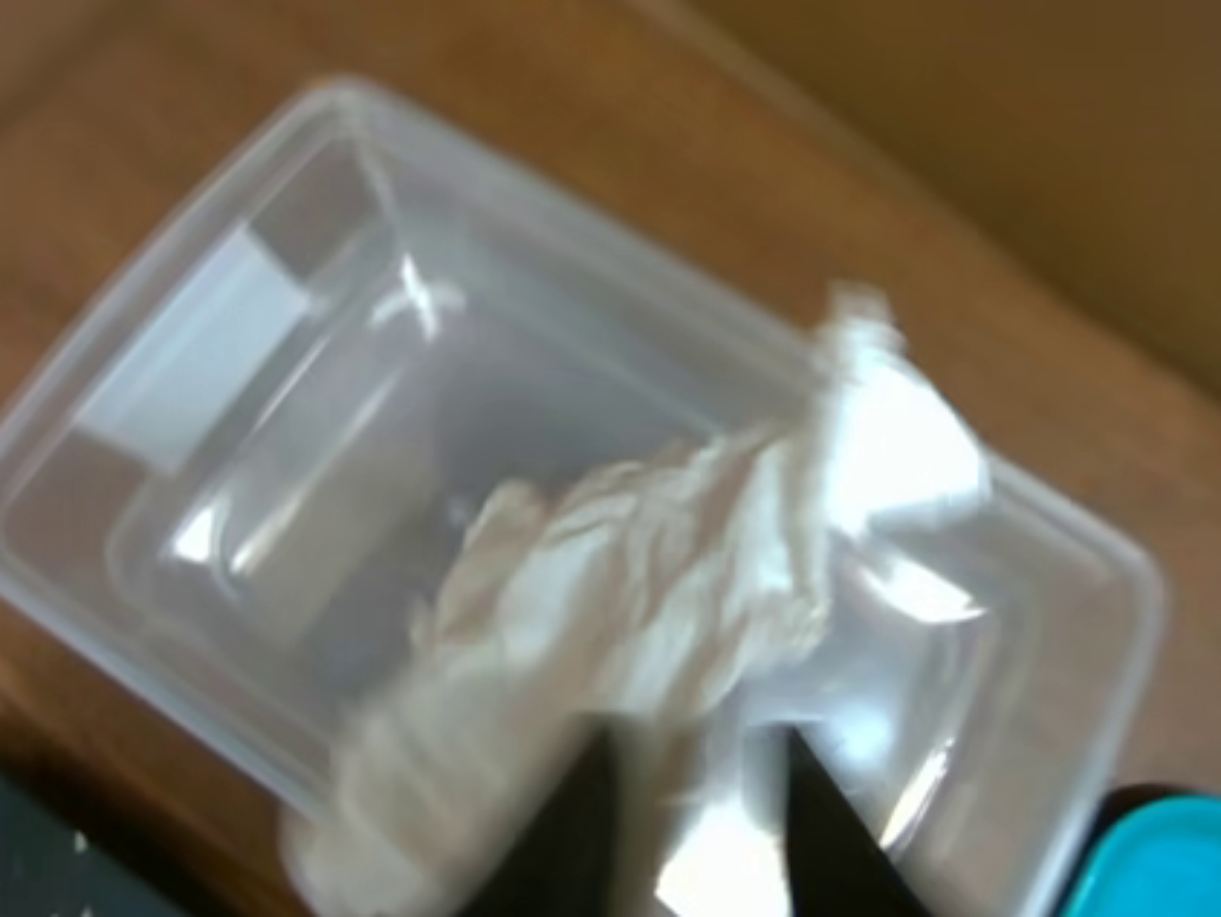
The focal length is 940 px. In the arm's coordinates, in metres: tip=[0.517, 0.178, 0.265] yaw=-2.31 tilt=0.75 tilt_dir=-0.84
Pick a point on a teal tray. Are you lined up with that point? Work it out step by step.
Teal tray: pixel (1199, 877)
Spot straight below the gripper: (635, 725)
Error right in the image: about 0.213 m
Error up in the image: about -0.054 m
Image right, in the arm's axes = (cos(yaw), sin(yaw)) = (cos(-2.31), sin(-2.31)) = (-0.674, -0.739)
Image up, in the arm's axes = (-sin(yaw), cos(yaw)) = (0.739, -0.674)
Move = error right * image right + error up * image up = 0.213 * (-0.674, -0.739) + (-0.054) * (0.739, -0.674) = (-0.183, -0.121) m
Goal = tip + move = (0.517, 0.178) + (-0.183, -0.121) = (0.334, 0.057) m
Distance to move = sqrt((-0.183)^2 + (-0.121)^2) = 0.219 m
Lined up (within 0.02 m)? 0.219 >= 0.02, so no
